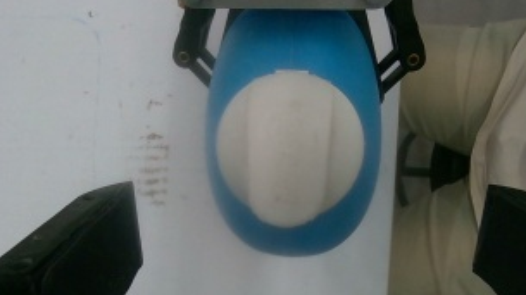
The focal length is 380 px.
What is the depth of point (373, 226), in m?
0.363
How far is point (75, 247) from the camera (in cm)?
6.8
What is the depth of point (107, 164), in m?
0.372
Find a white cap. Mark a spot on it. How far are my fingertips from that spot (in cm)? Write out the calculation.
Where the fingertips would meet: at (301, 197), depth: about 11.4 cm
White cap: at (290, 145), depth: about 9.3 cm
Forward = object depth - fingertip depth = 9.3 - 11.4 = -2.1 cm
Right of the fingertips: about -0.4 cm
Down from the fingertips: about -1.4 cm
Straight-line distance = sqrt(forward^2 + right^2 + down^2) = sqrt((-2.1)^2 + (-0.4)^2 + (-1.4)^2) = 2.6 cm
